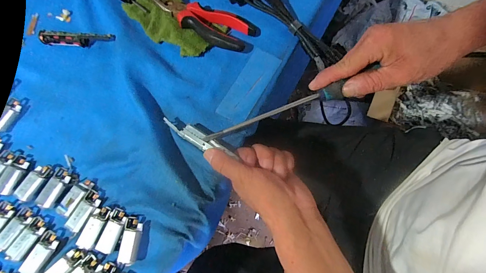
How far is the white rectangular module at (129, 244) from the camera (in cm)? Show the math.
Opposite edges: (135, 216), (125, 265)
Physical size ~ 5.6 cm
Size in pixels = sqrt((135 - 125)**2 + (265 - 216)**2) = 50 px
Focal length ~ 250 px
Distance = focal length * physical size / size in pixels = 250 * 5.6 / 50 = 28.0 cm
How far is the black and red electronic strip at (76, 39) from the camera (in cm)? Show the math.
Opposite edges: (37, 35), (115, 40)
Physical size ~ 11.1 cm
Size in pixels = sqrt((115 - 37)**2 + (40 - 35)**2) = 78 px
Distance = focal length * physical size / size in pixels = 250 * 11.1 / 78 = 35.6 cm
